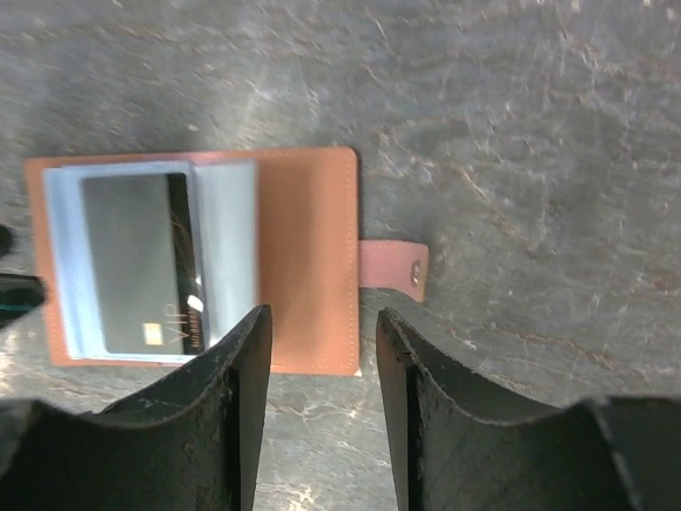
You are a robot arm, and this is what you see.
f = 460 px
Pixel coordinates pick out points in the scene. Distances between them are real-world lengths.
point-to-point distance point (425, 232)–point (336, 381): 3.3 in
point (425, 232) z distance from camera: 8.1 in
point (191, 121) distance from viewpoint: 8.2 in
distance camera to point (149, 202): 8.1 in
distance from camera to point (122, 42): 8.1 in
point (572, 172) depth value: 7.6 in
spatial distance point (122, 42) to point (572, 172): 8.1 in
